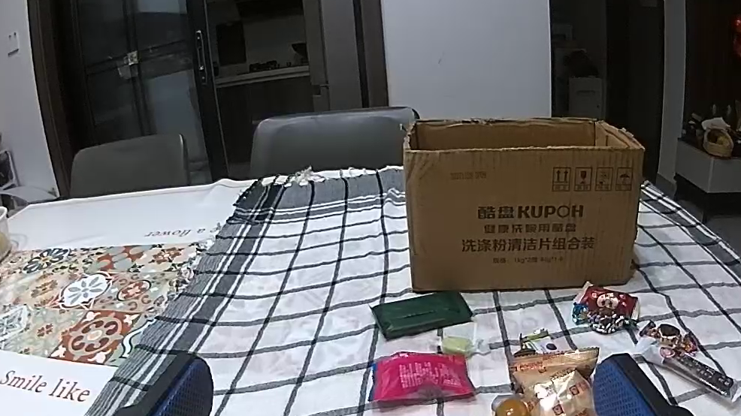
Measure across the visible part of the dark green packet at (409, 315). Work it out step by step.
Real span ~ 9.0 cm
Endpoints: (376, 323), (467, 304)
Span in the image = sqrt((467 - 376)**2 + (323 - 304)**2) = 93 px
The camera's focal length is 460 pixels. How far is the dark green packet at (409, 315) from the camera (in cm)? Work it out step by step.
Distance from the camera = focal length * real span / span in the image = 460 * 9.0 / 93 = 44.5 cm
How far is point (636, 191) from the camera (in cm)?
40.9
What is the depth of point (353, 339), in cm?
41.7
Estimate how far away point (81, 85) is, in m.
1.650
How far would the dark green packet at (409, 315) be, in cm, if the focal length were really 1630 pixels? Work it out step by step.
Distance from the camera = focal length * real span / span in the image = 1630 * 9.0 / 93 = 157.7 cm
